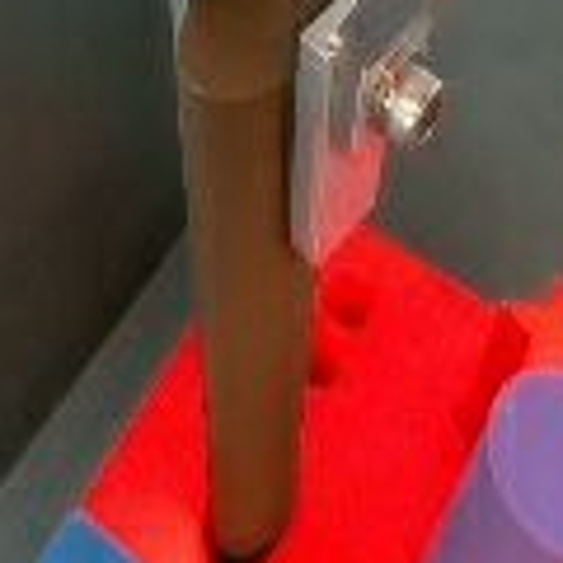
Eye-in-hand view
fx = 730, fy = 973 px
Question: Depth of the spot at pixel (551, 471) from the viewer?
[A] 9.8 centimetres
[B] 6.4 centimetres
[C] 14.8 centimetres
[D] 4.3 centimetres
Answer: C

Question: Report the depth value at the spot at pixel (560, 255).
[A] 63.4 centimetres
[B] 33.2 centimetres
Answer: B

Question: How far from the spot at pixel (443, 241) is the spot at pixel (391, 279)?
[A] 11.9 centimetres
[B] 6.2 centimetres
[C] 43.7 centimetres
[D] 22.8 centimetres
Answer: B

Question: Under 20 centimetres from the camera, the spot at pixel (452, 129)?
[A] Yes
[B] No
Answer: B

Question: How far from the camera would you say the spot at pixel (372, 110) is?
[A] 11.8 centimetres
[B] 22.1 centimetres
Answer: A

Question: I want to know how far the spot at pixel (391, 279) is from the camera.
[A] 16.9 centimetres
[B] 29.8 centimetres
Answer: B

